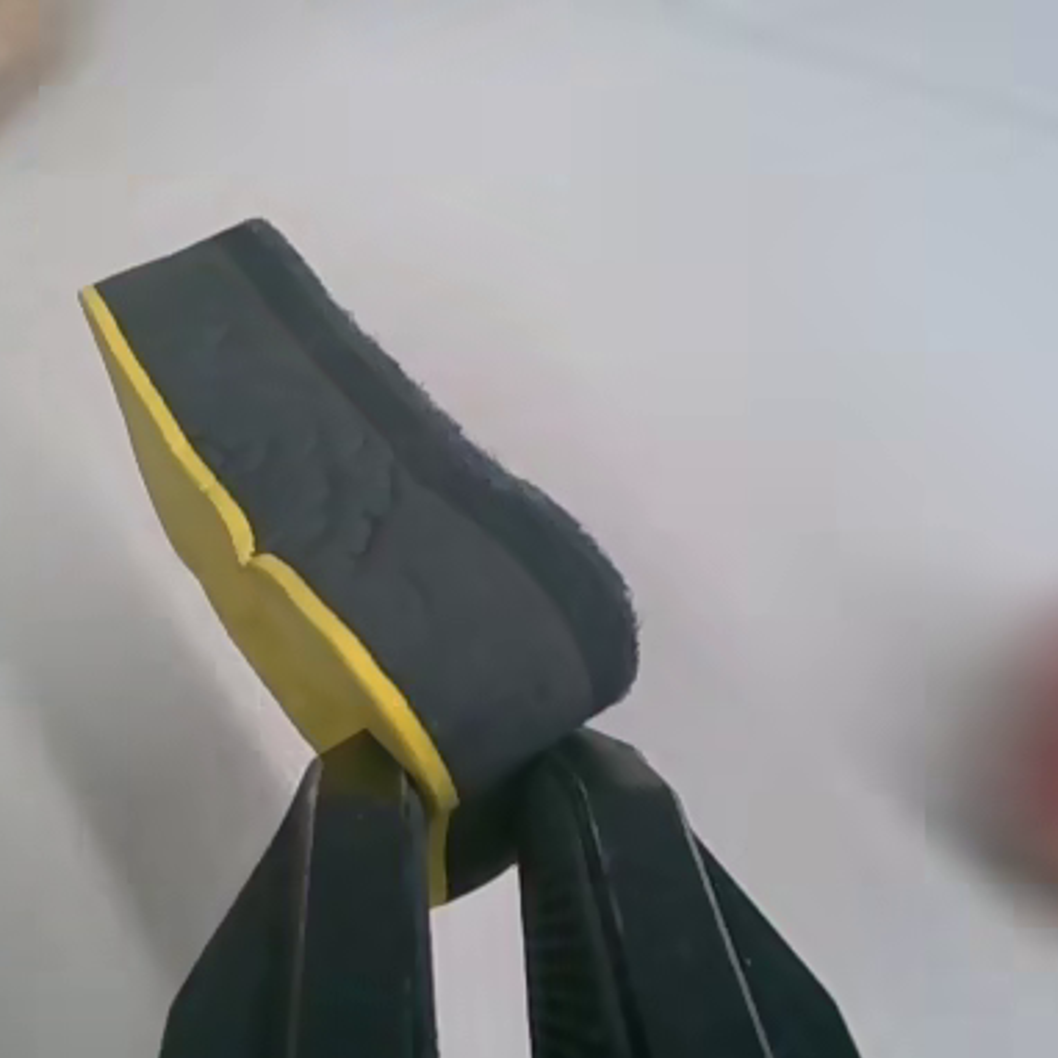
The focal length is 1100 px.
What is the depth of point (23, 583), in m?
0.207
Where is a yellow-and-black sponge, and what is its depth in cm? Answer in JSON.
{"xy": [339, 527], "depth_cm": 10.0}
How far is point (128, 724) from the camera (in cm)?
19.3
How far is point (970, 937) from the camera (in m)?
0.171
